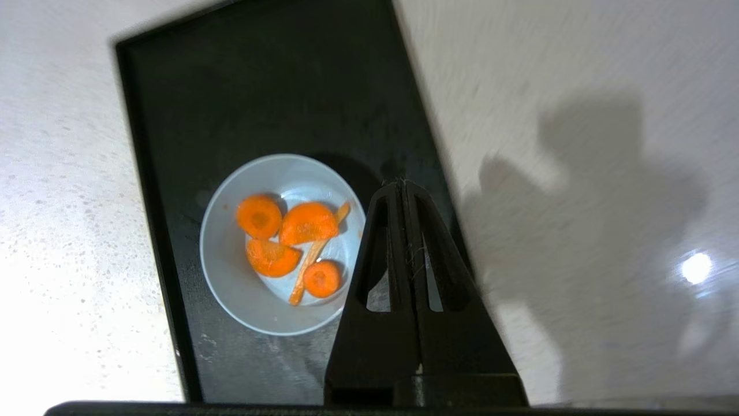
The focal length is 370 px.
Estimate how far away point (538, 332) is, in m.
0.268
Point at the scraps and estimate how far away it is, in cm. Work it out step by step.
Pixel: (306, 222)
Endpoints: (282, 227), (336, 217)
Apparent size = √((336 - 282)² + (227 - 217)²) = 55 px
Actual size ≈ 4.3 cm
Depth = focal length · actual size / apparent size = 370 · 4.3 / 55 = 28.9 cm
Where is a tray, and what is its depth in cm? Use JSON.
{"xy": [260, 87], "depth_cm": 31.6}
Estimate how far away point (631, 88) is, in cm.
27.4
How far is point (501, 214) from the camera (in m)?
0.280
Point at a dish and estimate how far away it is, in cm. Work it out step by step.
Pixel: (231, 277)
Endpoints: (257, 331), (300, 155)
Apparent size = √((300 - 257)² + (331 - 155)²) = 181 px
Actual size ≈ 12.7 cm
Depth = focal length · actual size / apparent size = 370 · 12.7 / 181 = 26.0 cm
